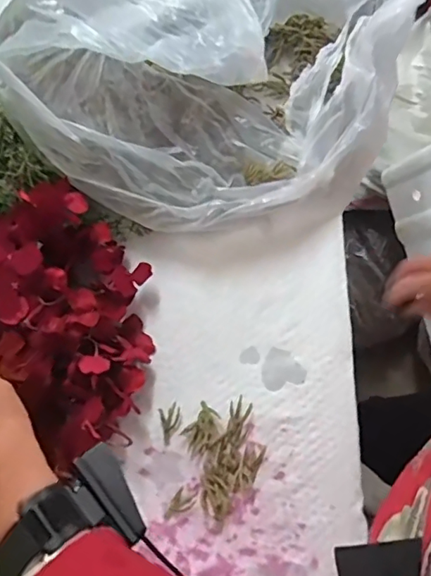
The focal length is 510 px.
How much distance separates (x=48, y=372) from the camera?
47.8 centimetres

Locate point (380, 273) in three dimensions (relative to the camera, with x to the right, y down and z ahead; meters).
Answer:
(0.382, -0.033, 1.175)

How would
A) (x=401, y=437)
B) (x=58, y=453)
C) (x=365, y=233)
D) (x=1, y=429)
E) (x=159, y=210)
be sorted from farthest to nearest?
(x=365, y=233) → (x=401, y=437) → (x=159, y=210) → (x=58, y=453) → (x=1, y=429)

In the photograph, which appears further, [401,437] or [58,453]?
[401,437]

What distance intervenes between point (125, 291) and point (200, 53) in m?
0.266

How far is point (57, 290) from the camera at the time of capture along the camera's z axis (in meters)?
0.497

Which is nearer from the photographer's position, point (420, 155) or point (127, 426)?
point (127, 426)

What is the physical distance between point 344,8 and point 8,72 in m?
0.405

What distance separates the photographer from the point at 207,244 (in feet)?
1.943

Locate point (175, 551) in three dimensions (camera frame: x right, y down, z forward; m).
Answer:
(-0.038, 0.255, 0.527)

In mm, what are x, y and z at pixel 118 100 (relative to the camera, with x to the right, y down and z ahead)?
(-104, -202, 545)

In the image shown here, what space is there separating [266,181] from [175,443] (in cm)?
29.9

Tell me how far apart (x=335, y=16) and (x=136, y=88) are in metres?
0.283

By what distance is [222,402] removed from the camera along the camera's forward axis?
557mm

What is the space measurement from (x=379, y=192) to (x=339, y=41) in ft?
1.597

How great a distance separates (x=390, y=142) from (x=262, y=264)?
575 millimetres

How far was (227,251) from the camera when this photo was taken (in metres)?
0.596

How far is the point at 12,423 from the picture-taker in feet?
1.209

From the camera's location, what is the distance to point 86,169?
0.535 metres

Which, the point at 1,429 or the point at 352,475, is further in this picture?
the point at 352,475

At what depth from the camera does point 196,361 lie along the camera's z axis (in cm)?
57.1

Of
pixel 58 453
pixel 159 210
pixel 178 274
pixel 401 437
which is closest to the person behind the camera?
pixel 58 453

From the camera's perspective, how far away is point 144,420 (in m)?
0.551
